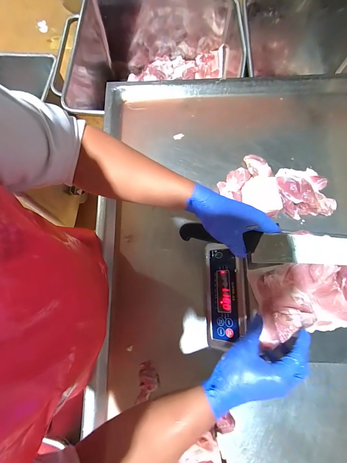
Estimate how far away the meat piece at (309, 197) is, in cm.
56.0
